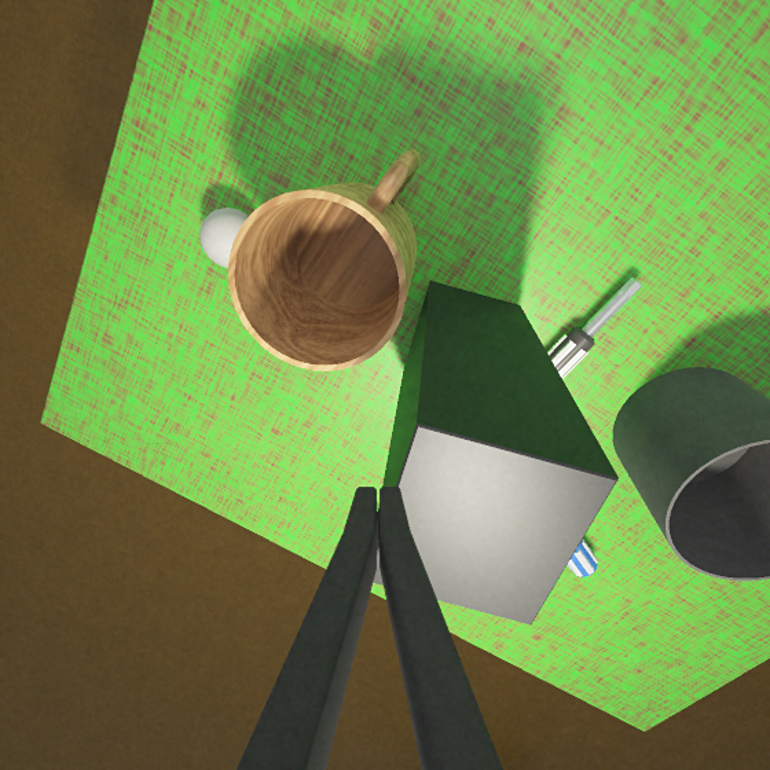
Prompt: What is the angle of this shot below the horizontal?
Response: ~64 deg

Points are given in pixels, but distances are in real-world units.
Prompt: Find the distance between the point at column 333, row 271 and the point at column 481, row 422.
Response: ~215mm

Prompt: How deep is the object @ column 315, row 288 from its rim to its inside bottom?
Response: ~112mm

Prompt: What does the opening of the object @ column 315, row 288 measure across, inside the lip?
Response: ~84mm

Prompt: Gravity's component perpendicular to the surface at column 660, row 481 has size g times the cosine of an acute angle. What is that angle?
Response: ~90 deg

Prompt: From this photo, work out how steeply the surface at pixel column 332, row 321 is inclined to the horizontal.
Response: ~90 deg

